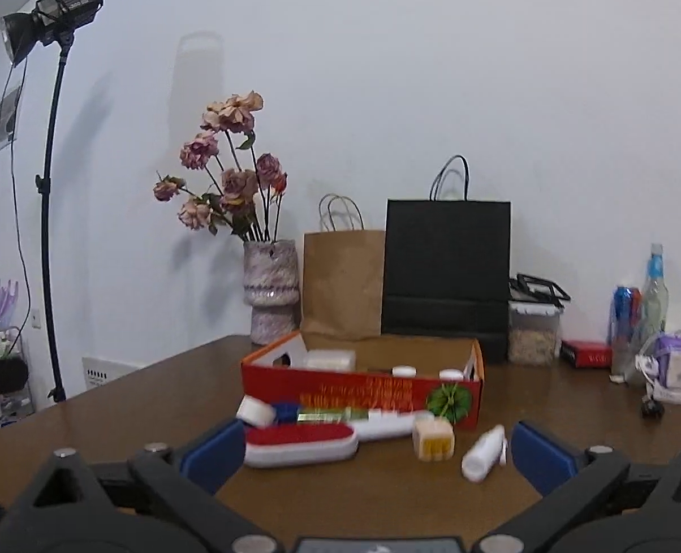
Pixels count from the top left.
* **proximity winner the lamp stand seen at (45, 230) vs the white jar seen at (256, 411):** the white jar
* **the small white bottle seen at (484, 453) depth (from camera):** 0.389 m
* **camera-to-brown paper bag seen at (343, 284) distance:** 0.947 m
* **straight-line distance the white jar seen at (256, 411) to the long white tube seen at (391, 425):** 0.163 m
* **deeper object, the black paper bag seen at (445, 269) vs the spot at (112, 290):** the spot at (112, 290)
